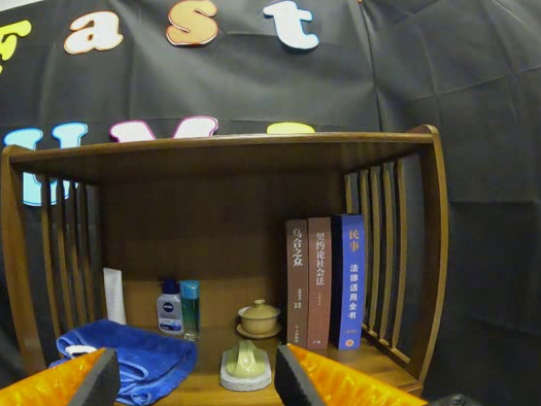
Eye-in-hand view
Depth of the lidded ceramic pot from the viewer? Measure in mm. 608
